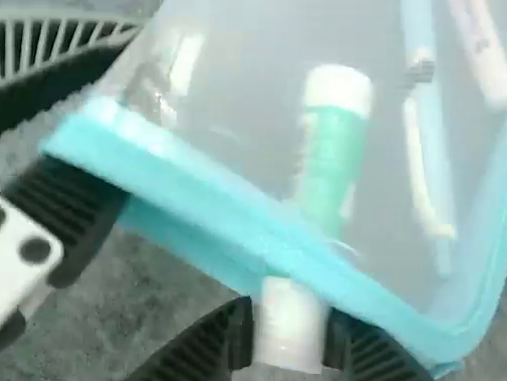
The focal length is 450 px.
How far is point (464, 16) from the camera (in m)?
0.214
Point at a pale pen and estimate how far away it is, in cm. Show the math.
Location: (481, 44)
Edges: (466, 56), (501, 44)
Apparent size = sqrt((501 - 466)^2 + (56 - 44)^2) = 37 px
Actual size ≈ 1.8 cm
Depth = focal length * actual size / apparent size = 450 * 1.8 / 37 = 21.9 cm
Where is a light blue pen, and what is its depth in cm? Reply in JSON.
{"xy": [423, 140], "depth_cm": 19.6}
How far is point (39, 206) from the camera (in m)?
0.115
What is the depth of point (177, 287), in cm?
22.7
